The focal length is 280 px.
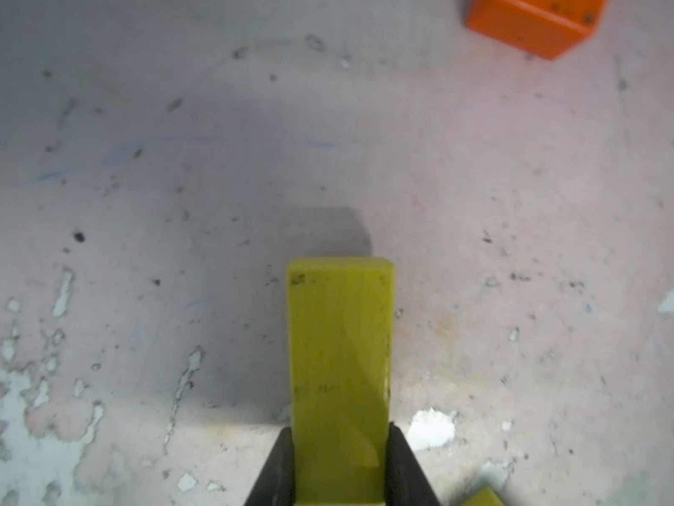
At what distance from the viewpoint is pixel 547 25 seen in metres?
0.071

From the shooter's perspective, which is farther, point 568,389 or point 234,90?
point 568,389

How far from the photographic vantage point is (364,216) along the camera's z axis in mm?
89

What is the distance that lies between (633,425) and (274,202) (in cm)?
15.9

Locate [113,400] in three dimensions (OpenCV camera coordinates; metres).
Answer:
(-0.077, 0.048, 0.097)

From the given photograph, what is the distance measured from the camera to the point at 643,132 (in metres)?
0.088

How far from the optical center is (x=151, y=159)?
0.278ft

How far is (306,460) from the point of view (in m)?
0.077

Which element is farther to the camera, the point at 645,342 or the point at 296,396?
the point at 645,342

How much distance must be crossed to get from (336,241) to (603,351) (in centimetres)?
10.5

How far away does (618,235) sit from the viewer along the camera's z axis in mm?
93

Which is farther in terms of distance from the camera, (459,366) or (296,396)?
(459,366)

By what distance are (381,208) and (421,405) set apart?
6.9cm

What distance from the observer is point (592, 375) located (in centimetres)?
10.2

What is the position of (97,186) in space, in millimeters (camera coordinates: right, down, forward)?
(-70, -18, 85)

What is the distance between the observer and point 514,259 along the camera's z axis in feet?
0.306

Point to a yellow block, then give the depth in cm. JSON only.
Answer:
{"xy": [340, 342], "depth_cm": 7.2}

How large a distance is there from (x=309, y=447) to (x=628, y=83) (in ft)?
0.444
